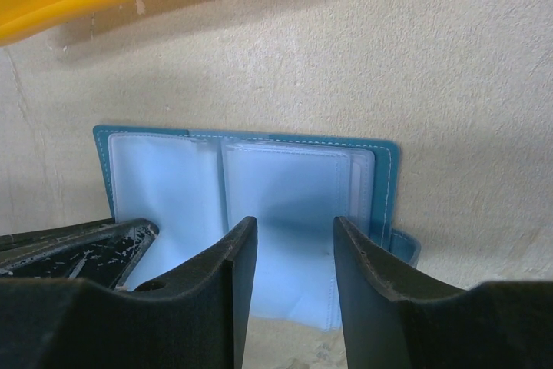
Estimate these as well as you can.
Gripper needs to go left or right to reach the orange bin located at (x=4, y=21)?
left
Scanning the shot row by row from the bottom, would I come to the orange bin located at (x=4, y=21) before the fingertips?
no
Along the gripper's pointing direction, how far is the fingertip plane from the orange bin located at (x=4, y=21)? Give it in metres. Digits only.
0.057
